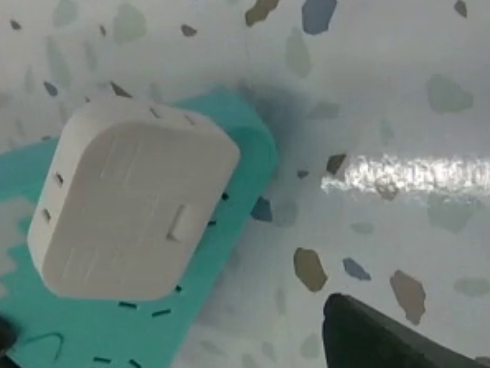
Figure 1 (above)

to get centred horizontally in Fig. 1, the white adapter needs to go right.
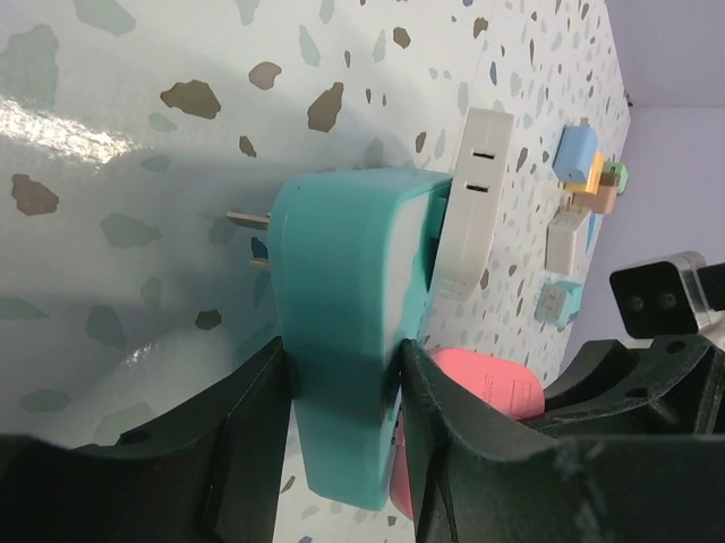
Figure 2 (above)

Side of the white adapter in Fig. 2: right.
